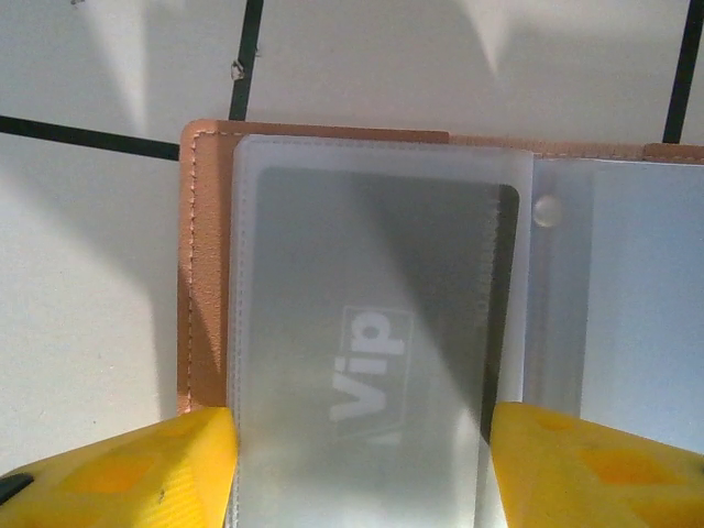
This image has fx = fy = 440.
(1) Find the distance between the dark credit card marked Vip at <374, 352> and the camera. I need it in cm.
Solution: Close to 9cm.
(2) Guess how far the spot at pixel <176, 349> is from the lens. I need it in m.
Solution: Roughly 0.10m.
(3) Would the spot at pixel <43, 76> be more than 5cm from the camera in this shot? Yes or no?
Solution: Yes
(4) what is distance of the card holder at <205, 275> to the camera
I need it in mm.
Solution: Estimated at 98mm.
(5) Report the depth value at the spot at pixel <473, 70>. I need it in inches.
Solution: 4in from the camera.
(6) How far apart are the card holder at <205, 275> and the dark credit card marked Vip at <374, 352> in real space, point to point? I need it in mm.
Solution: It's about 42mm.
